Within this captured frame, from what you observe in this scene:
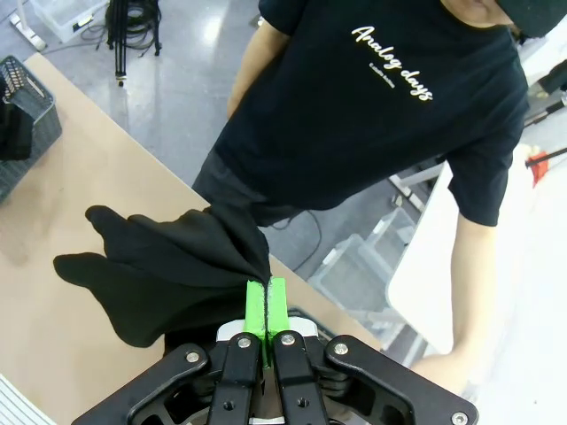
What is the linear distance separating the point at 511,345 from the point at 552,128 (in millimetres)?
1682

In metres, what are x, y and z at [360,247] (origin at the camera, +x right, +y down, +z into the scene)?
(0.407, 0.141, 1.688)

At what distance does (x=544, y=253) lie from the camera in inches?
57.03

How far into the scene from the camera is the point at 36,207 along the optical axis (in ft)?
1.75

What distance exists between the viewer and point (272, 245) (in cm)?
167.0

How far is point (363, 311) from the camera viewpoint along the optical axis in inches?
66.16

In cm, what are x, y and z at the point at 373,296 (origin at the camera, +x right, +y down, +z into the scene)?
(49.9, 41.9, 172.2)

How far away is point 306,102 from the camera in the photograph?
0.48 m

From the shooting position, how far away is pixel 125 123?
4.834 feet

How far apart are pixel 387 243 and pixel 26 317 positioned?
1777 mm

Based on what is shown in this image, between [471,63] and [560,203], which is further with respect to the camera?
[560,203]

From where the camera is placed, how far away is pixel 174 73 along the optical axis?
1.64 meters

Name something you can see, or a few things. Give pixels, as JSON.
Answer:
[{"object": "black garment", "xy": [168, 266]}]

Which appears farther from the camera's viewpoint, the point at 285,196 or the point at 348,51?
the point at 285,196

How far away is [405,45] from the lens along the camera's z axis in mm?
339

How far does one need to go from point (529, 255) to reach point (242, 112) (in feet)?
6.21

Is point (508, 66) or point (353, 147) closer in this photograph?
point (508, 66)

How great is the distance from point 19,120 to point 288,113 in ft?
1.66
